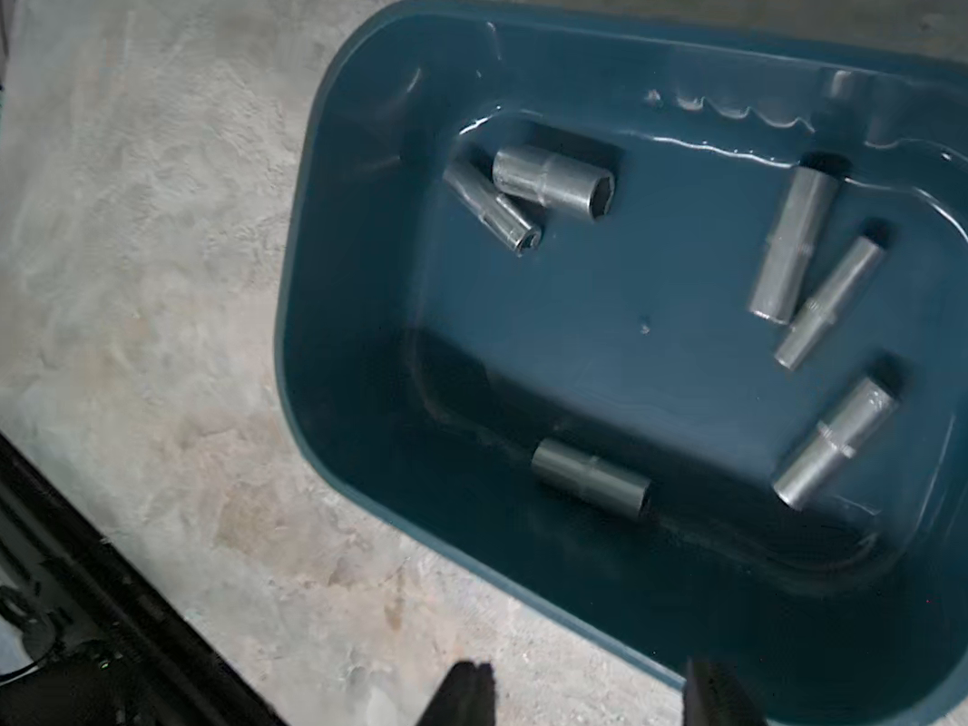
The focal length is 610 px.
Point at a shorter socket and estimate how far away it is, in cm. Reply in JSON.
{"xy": [845, 431], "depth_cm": 20.2}
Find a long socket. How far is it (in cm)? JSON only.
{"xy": [808, 197], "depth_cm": 19.9}
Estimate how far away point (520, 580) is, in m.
0.184
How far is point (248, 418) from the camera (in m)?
0.327
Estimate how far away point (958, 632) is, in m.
0.151
